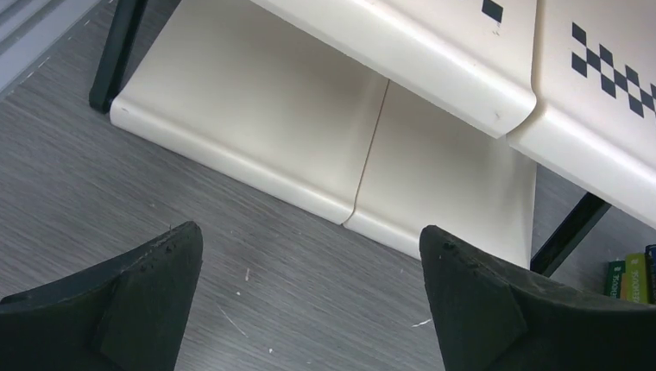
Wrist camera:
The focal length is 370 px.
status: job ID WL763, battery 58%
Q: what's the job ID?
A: WL763
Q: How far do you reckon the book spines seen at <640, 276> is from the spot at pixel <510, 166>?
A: approximately 19.2 cm
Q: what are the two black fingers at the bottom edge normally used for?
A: gripping objects
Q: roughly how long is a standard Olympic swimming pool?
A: It's 50 metres long.
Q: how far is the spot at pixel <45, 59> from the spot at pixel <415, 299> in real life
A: approximately 41.1 cm
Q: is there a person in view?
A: no
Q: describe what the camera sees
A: Two levels of off-white panels with dark legs stand on a grey wood-look floor, with black checker marks on the upper level, green and yellow items at the right edge and two black gripper fingers at the bottom.
